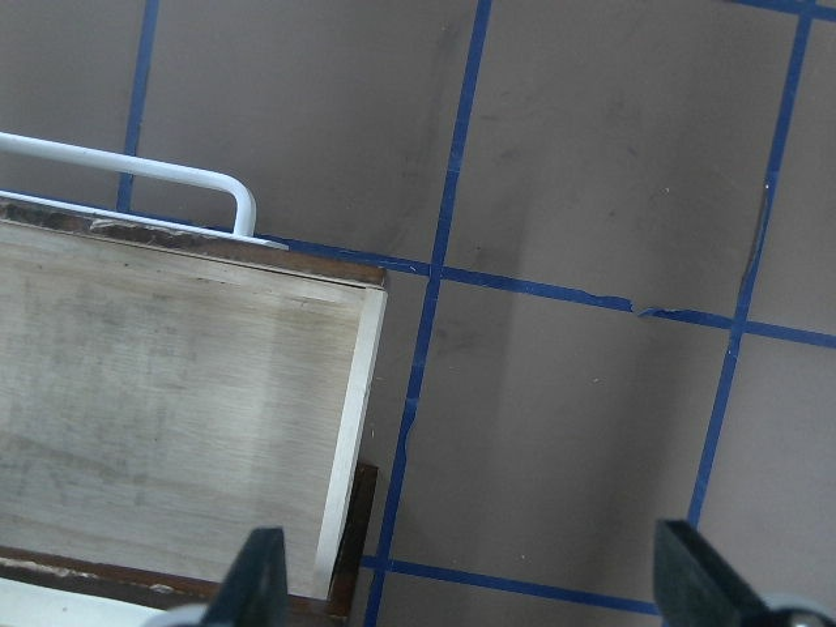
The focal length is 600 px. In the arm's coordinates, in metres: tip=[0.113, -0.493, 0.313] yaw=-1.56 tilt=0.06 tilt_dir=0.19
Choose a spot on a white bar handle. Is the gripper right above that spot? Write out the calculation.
White bar handle: pixel (68, 153)
Going straight down, the gripper lands at: (442, 374)
Error right in the picture ≈ -0.190 m
Error up in the picture ≈ 0.138 m
Picture right, in the arm's axes = (cos(yaw), sin(yaw)) = (cos(-1.56), sin(-1.56)) = (0.011, -1.000)
Picture up, in the arm's axes = (-sin(yaw), cos(yaw)) = (1.000, 0.011)
Move = error right × picture right + error up × picture up = -0.190 × (0.011, -1.000) + 0.138 × (1.000, 0.011) = (0.136, 0.192) m
New position = tip + move = (0.113, -0.493) + (0.136, 0.192) = (0.249, -0.301) m
Length of the move = √(0.136² + 0.192²) = 0.235 m
Lined up (within 0.02 m)? 0.235 ≥ 0.02, so no
